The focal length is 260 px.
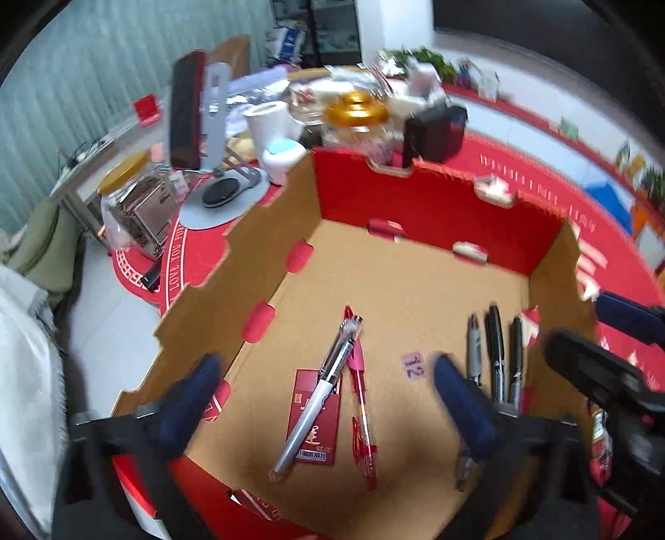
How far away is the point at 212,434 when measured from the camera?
0.537ft

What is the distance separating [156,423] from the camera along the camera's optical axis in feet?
0.193

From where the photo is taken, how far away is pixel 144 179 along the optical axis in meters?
0.310

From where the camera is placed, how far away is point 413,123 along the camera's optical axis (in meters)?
0.259

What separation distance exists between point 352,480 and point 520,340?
0.171m

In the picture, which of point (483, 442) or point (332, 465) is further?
point (332, 465)

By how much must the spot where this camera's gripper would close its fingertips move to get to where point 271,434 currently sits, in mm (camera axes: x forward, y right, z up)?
(32, -40, -77)

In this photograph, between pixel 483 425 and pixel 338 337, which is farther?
pixel 338 337

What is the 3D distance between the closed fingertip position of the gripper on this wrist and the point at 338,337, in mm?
52

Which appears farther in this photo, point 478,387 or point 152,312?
point 152,312

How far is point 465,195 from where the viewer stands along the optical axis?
0.596ft

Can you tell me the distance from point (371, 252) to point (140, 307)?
0.938 meters

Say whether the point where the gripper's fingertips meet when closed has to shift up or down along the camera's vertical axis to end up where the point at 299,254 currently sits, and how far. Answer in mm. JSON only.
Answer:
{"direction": "up", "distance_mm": 64}

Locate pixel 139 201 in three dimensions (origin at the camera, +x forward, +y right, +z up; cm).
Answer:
(31.3, -29.9, 13.1)

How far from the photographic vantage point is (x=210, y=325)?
0.171 meters

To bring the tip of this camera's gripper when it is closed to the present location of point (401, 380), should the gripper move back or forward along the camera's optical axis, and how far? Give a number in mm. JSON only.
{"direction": "forward", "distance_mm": 45}

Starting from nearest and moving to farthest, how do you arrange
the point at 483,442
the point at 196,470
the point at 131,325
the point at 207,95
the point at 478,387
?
the point at 483,442 < the point at 478,387 < the point at 196,470 < the point at 207,95 < the point at 131,325

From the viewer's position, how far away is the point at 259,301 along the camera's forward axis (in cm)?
22.0

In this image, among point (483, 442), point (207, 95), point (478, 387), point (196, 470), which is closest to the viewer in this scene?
point (483, 442)

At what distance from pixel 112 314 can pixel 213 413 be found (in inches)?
39.99

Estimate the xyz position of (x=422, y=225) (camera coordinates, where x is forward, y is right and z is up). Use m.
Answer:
(0.229, 0.093, 0.056)

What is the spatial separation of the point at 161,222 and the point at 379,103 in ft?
1.284

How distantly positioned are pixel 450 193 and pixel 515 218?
6.3cm

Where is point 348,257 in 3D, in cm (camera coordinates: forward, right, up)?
(24.8, 2.1, 2.5)

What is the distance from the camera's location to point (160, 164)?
337mm

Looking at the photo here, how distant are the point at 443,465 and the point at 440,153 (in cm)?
38.1

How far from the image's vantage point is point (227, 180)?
1.170 ft
